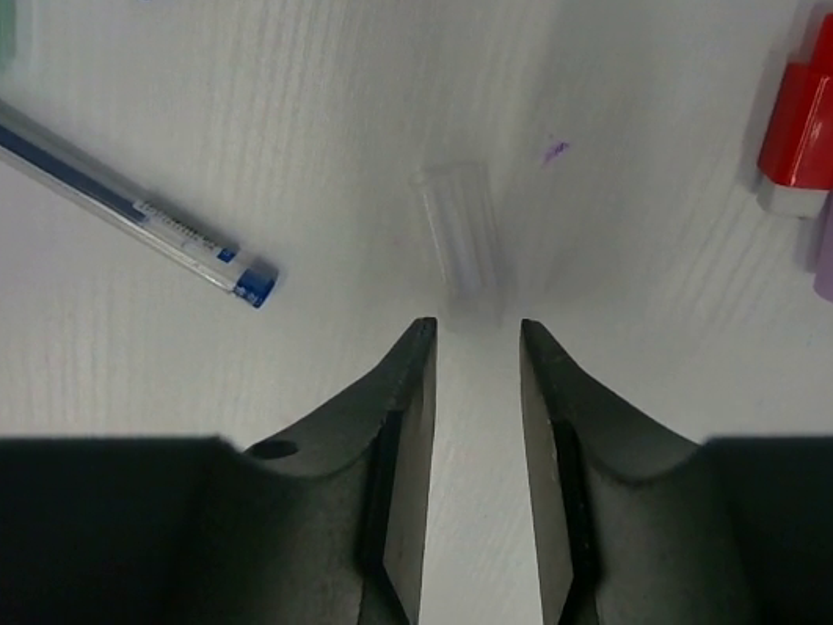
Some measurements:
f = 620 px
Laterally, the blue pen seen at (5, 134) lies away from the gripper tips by 10.7 centimetres left.
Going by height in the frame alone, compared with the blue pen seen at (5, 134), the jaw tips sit lower.
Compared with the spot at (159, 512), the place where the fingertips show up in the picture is higher.
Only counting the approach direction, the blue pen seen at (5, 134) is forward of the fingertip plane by 2.8 centimetres.
